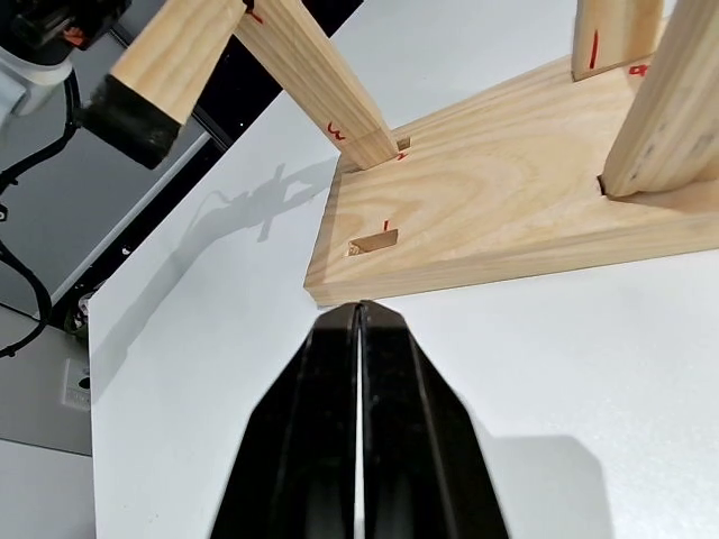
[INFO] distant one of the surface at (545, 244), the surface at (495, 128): surface at (495, 128)
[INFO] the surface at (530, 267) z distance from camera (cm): 16.5
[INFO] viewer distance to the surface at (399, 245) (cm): 19.9
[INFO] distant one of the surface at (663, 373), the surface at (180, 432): surface at (180, 432)
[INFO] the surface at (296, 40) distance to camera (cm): 18.6
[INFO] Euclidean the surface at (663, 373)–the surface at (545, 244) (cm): 6.5
